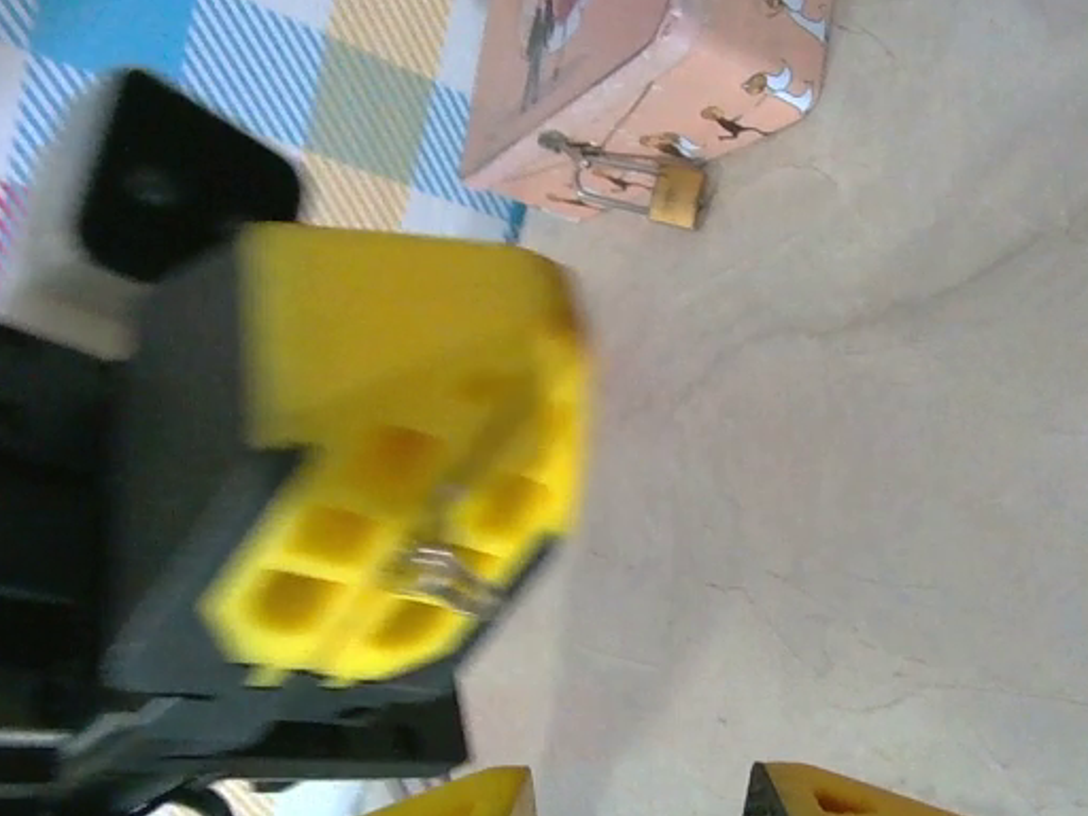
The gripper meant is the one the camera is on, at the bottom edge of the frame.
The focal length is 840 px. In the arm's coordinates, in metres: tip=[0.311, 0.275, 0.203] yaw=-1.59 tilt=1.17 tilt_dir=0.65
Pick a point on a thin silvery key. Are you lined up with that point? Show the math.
Thin silvery key: pixel (445, 572)
Going straight down, the gripper lands: right of the picture
Gap right in the picture ≈ -0.026 m
Gap up in the picture ≈ 0.031 m
Picture right, in the arm's axes = (cos(yaw), sin(yaw)) = (cos(-1.59), sin(-1.59)) = (-0.019, -1.000)
Picture up, in the arm's axes = (-sin(yaw), cos(yaw)) = (1.000, -0.019)
Move = gap right * picture right + gap up * picture up = -0.026 * (-0.019, -1.000) + 0.031 * (1.000, -0.019) = (0.031, 0.025) m
Goal = tip + move = (0.311, 0.275) + (0.031, 0.025) = (0.342, 0.300) m
Distance to move = sqrt(0.031^2 + 0.025^2) = 0.040 m
Lined up (within 0.02 m)? 0.040 >= 0.02, so no
